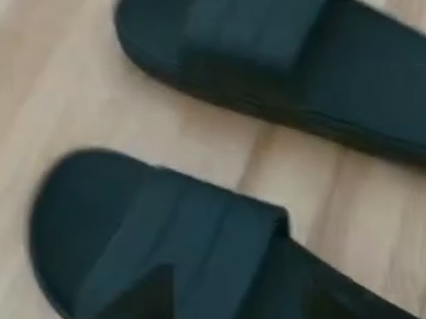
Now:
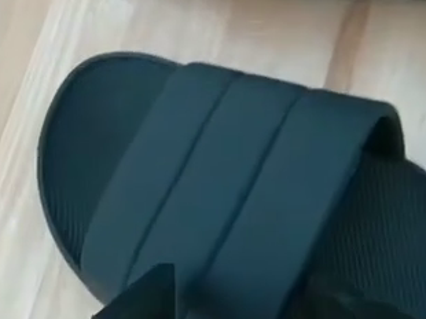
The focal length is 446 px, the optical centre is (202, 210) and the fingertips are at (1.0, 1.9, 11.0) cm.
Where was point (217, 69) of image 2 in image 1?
[179, 174]
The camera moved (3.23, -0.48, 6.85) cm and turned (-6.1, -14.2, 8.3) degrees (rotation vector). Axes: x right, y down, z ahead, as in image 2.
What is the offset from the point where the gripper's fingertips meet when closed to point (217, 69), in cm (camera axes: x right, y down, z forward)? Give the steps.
In image 1: (179, 174)
Lens distortion: small
Corrected for the turn = (179, 174) rotated by (6.1, 14.2, -8.3) degrees = (282, 120)
Parallax in x = 282 - 217 = 65 px
Pixels from centre = 282 - 202 = 80 px
Depth = (focal length * move right - pixels from centre * move ahead) / parallax = (446 * 3.23 - 80 * 6.85) / 65 = (1440.58 - 548) / 65 = 892.58 / 65 = 13.7 cm
Right of the camera = (x - centre x) * depth / focal length = (217 - 202) * 13.7 / 446 = 0.5 cm
Down from the camera = (y - centre y) * depth / focal length = (69 - 210) * 13.7 / 446 = -4.3 cm
From the fingertips = (right, down, depth) - fingertips = (0.5, -4.3, 13.7) - (1.0, 1.9, 11.0) = (-0.5, -6.2, 2.7) cm
Between the fingers? no
